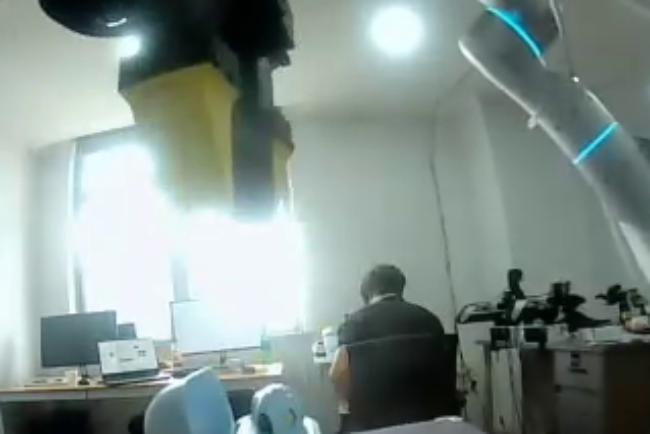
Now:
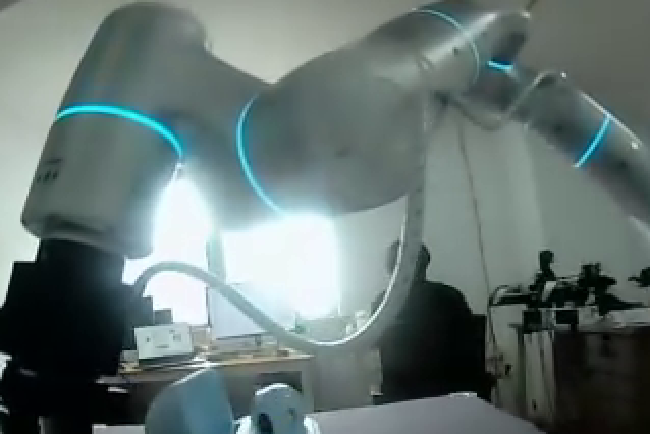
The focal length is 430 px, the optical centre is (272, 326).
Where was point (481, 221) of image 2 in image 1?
[449, 239]
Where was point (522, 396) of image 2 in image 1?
[489, 412]
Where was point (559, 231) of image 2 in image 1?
[526, 250]
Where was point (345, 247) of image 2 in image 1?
[312, 264]
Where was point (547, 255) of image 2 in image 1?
[515, 274]
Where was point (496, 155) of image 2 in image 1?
[465, 175]
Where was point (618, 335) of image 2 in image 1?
[587, 352]
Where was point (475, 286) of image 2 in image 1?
[442, 304]
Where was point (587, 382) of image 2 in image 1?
[557, 398]
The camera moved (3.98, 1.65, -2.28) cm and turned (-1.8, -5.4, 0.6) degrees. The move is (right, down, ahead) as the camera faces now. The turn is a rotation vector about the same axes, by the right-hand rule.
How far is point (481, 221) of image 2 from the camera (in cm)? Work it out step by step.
Same point in image 1: (449, 239)
Lens distortion: too large to triangulate
Depth ≈ 263.3 cm
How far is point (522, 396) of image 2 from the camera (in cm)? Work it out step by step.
Same point in image 1: (489, 412)
Lens distortion: too large to triangulate
Depth ≈ 216.5 cm
